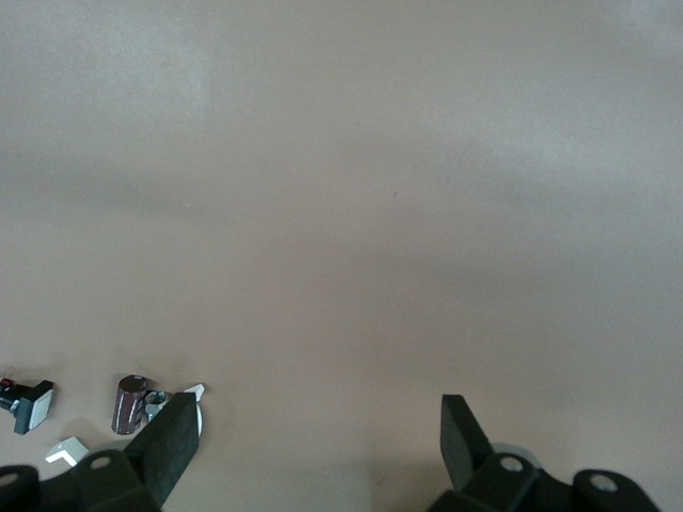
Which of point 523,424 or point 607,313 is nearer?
point 607,313

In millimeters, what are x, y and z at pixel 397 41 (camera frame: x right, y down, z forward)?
(47, -197, 368)

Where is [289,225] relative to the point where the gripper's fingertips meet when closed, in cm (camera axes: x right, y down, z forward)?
(-4.5, -9.8, 25.5)

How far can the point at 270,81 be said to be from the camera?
0.373 m

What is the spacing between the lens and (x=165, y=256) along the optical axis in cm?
42.1

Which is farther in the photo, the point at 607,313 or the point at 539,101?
the point at 607,313

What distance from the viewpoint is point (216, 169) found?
39.5cm

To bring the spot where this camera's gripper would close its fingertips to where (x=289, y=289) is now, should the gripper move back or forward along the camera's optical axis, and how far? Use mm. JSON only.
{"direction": "forward", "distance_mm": 280}

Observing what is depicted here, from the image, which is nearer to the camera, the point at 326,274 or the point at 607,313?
the point at 326,274

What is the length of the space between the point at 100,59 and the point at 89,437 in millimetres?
422

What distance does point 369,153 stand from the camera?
15.77 inches

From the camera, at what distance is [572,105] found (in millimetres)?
398

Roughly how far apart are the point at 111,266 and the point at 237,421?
0.761ft

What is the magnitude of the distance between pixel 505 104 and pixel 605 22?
4.33 inches

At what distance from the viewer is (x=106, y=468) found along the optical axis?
0.343ft

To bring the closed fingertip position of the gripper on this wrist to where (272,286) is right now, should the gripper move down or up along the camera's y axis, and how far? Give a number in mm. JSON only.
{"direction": "up", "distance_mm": 35}

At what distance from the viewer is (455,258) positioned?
0.445 m

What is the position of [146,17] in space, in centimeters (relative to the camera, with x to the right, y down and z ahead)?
(-16.9, -20.7, 34.8)

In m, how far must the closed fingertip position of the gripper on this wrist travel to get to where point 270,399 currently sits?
0.351

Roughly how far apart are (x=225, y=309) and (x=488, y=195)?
301mm

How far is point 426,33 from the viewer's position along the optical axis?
1.206 ft

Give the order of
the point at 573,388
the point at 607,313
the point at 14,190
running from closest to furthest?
the point at 14,190 → the point at 607,313 → the point at 573,388

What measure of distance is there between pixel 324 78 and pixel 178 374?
0.355 m

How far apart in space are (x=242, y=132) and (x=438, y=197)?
0.201 meters

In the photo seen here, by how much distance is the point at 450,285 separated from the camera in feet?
1.495

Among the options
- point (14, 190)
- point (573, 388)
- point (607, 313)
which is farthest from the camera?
point (573, 388)

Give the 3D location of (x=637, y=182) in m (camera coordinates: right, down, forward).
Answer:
(0.307, -0.082, 0.430)
